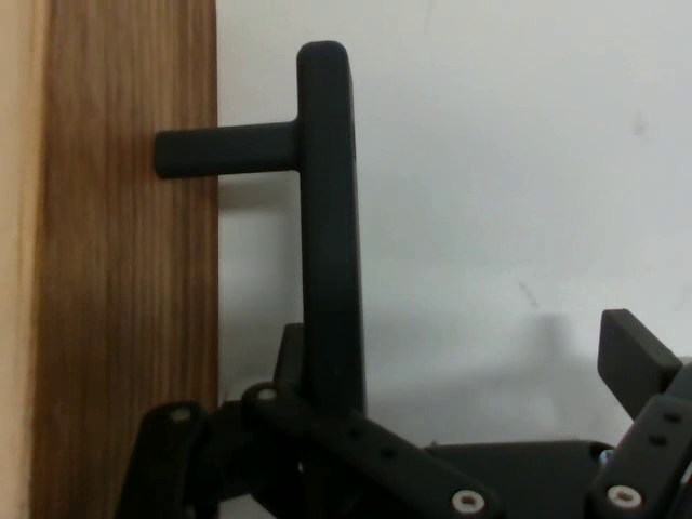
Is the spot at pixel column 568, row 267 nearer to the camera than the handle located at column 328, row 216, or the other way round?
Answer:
handle located at column 328, row 216
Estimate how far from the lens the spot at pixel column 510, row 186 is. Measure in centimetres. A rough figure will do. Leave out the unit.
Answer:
24
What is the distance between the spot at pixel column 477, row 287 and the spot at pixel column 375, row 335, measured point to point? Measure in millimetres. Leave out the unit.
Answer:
40
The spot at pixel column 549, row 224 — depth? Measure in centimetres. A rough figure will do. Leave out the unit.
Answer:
23
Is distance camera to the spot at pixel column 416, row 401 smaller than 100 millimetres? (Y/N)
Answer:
N
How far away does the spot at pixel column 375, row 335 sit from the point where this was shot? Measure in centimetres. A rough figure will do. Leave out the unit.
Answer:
24
